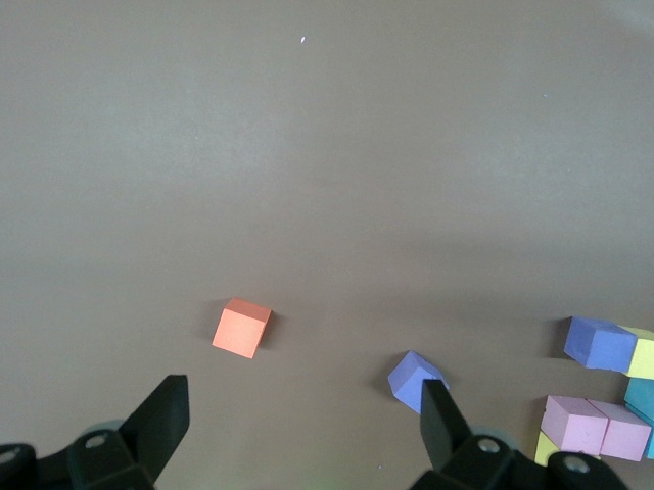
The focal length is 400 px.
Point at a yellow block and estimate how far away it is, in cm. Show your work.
Pixel: (637, 372)
Edges: (637, 329), (637, 377)
Apparent size = 377 - 329 = 48 px
Actual size ~ 7.3 cm
Distance from the camera = focal length * actual size / apparent size = 400 * 7.3 / 48 = 60.8 cm
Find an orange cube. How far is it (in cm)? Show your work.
Pixel: (243, 319)
Edges: (232, 351), (250, 303)
Apparent size = sqrt((250 - 232)**2 + (351 - 303)**2) = 51 px
Actual size ~ 7.5 cm
Distance from the camera = focal length * actual size / apparent size = 400 * 7.5 / 51 = 58.8 cm
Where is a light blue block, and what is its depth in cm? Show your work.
Pixel: (414, 370)
Edges: (402, 401), (432, 365)
Apparent size = sqrt((432 - 402)**2 + (401 - 365)**2) = 47 px
Actual size ~ 7.1 cm
Distance from the camera = focal length * actual size / apparent size = 400 * 7.1 / 47 = 60.4 cm
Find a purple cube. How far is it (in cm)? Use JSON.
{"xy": [598, 344], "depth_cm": 56.6}
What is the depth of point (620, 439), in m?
0.59
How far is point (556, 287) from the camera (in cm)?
61.6
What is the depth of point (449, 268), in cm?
61.1
